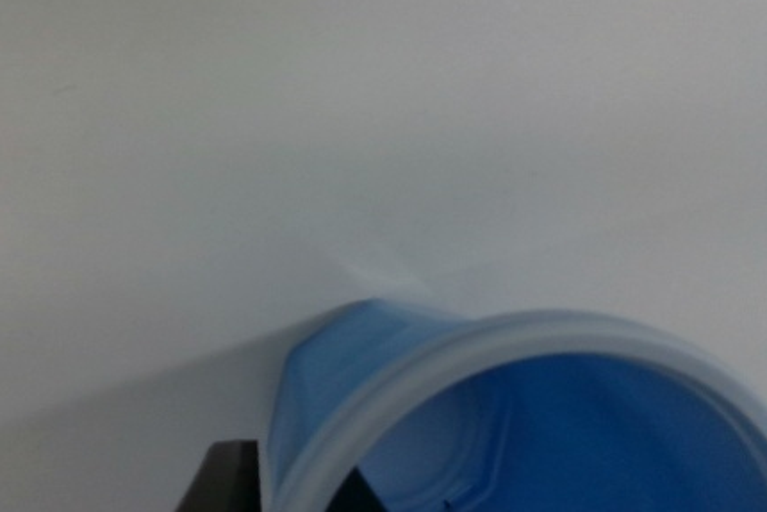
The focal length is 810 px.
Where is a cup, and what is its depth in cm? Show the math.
Pixel: (525, 423)
Opposite edges: (275, 405), (762, 405)
Span in pixels = 762 − 275 = 487 px
Physical span ≈ 9.9 cm
Distance = focal length × physical span / span in pixels = 810 × 9.9 / 487 = 16.5 cm
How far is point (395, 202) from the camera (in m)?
0.15
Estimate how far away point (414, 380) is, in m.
0.15
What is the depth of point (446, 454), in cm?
15.9
